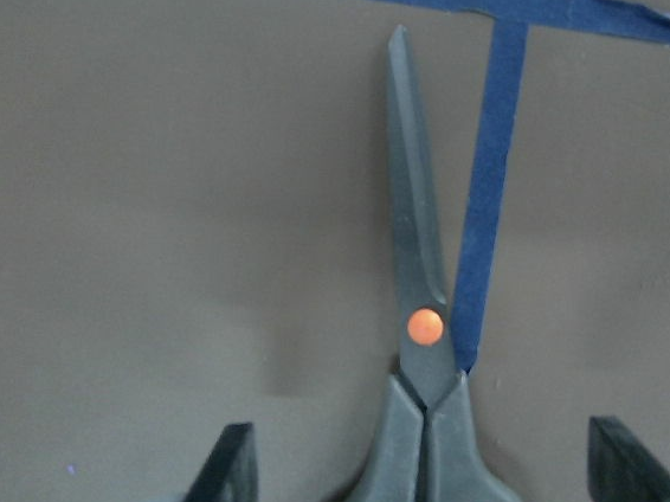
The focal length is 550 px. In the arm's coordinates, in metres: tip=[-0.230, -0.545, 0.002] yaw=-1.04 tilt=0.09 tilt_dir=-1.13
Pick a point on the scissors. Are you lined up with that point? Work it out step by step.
Scissors: at (426, 471)
Spot straight below the gripper: (418, 434)
Error right in the image ~ 0.001 m
Error up in the image ~ -0.011 m
Image right, in the arm's axes = (cos(yaw), sin(yaw)) = (cos(-1.04), sin(-1.04)) = (0.506, -0.862)
Image up, in the arm's axes = (-sin(yaw), cos(yaw)) = (0.862, 0.506)
Move = error right * image right + error up * image up = 0.001 * (0.506, -0.862) + (-0.011) * (0.862, 0.506) = (-0.009, -0.006) m
New position = tip + move = (-0.230, -0.545) + (-0.009, -0.006) = (-0.239, -0.551) m
Distance to move = sqrt((-0.009)**2 + (-0.006)**2) = 0.011 m
Lined up (within 0.02 m)? 0.011 < 0.02, so yes
